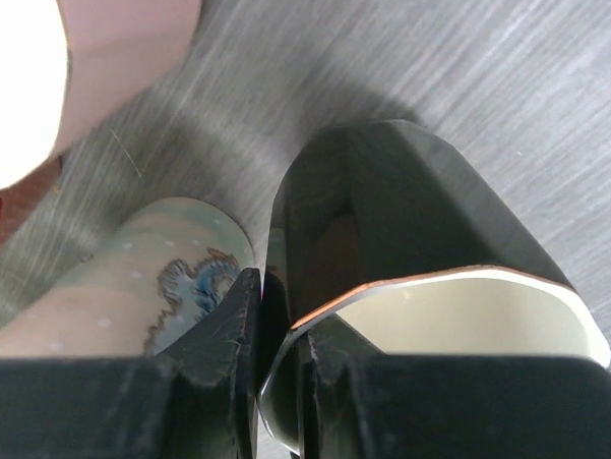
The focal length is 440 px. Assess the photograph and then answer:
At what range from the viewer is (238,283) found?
130 millimetres

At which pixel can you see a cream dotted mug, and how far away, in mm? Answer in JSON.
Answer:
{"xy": [168, 270], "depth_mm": 173}

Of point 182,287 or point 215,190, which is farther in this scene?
point 215,190

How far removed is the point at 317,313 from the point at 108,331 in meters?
0.083

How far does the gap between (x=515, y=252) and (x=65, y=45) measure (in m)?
0.106

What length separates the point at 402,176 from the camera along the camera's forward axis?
13.1cm

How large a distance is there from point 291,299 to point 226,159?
126 millimetres

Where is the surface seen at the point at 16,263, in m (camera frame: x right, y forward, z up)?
(-0.186, 0.274, -0.022)

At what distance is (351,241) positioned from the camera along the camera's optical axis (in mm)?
106

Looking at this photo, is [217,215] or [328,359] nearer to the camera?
[328,359]

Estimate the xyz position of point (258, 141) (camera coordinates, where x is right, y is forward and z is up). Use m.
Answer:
(-0.022, 0.207, 0.041)

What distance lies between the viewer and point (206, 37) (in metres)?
0.185

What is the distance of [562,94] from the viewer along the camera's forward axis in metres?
0.178

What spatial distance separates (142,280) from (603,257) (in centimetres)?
20.9

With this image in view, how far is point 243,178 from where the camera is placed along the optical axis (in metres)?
0.218

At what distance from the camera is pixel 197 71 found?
19.3 cm

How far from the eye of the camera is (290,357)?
103 millimetres

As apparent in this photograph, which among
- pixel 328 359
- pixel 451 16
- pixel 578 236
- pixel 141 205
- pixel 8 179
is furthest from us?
pixel 141 205
